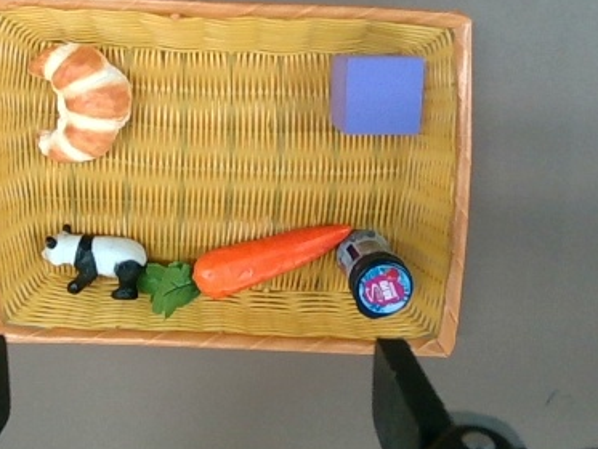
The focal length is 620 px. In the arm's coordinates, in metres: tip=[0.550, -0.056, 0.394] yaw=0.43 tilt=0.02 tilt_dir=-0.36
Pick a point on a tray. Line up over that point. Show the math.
Tray: pixel (230, 153)
Spot straight below the gripper: (212, 165)
Error right in the image ~ 0.016 m
Error up in the image ~ 0.010 m
Image right, in the arm's axes = (cos(yaw), sin(yaw)) = (cos(0.43), sin(0.43)) = (0.909, 0.417)
Image up, in the arm's axes = (-sin(yaw), cos(yaw)) = (-0.417, 0.909)
Move = error right * image right + error up * image up = 0.016 * (0.909, 0.417) + 0.010 * (-0.417, 0.909) = (0.010, 0.016) m
New position = tip + move = (0.550, -0.056) + (0.010, 0.016) = (0.560, -0.040) m
Length of the move = sqrt(0.010**2 + 0.016**2) = 0.019 m
Lined up already (within 0.02 m)? 0.019 < 0.02, so yes
